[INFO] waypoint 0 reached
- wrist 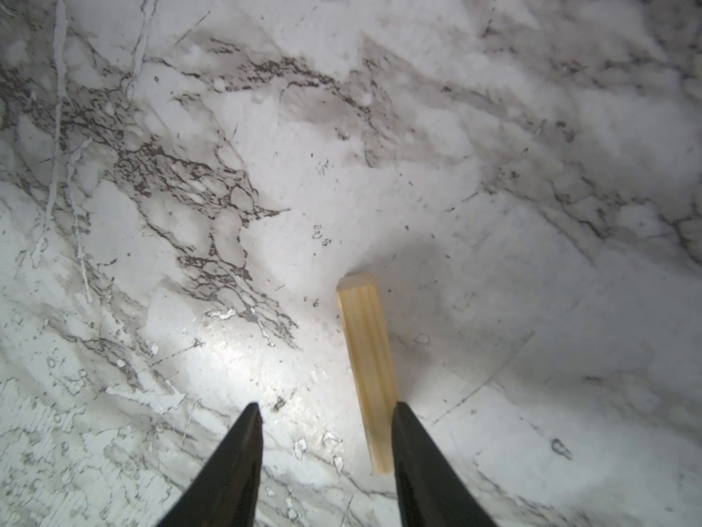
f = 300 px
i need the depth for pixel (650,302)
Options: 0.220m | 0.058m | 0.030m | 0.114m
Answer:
0.114m
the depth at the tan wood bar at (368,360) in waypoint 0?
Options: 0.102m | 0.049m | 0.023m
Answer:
0.102m
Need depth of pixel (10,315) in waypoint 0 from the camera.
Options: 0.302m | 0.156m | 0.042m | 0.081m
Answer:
0.156m
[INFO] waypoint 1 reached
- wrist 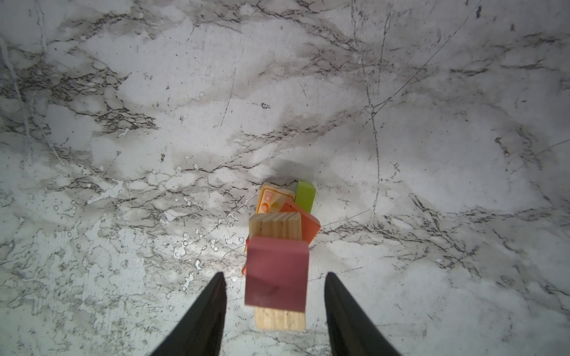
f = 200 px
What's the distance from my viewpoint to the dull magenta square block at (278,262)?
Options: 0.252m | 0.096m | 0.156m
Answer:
0.096m
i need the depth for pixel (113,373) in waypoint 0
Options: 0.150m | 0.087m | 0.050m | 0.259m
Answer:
0.150m
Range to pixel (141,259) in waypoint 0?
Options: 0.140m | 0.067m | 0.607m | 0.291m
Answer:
0.140m
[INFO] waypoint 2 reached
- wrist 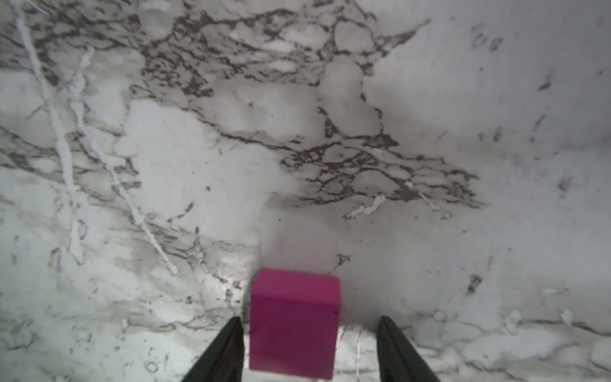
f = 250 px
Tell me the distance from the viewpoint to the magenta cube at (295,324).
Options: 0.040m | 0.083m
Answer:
0.083m
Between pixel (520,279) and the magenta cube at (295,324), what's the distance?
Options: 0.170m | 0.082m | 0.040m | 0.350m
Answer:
0.082m
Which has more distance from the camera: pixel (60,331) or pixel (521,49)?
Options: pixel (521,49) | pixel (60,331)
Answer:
pixel (60,331)
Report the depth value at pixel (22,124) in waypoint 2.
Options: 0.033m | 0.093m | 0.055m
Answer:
0.093m
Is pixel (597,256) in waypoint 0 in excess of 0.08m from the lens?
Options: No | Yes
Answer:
Yes
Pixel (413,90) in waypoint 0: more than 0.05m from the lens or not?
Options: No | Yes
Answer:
Yes
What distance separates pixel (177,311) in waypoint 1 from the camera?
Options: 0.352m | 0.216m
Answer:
0.216m
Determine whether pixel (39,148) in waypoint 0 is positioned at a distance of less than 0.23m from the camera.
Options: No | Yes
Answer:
Yes
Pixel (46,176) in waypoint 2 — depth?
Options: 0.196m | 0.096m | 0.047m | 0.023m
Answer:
0.096m
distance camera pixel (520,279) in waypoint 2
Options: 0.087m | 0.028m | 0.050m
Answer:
0.087m
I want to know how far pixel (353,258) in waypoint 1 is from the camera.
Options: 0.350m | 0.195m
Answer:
0.195m
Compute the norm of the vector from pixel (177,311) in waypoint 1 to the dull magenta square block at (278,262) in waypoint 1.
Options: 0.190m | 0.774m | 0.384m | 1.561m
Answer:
0.190m
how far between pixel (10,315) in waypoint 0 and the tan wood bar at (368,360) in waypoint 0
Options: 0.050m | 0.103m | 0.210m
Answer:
0.210m
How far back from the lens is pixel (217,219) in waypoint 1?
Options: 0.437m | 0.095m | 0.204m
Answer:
0.204m
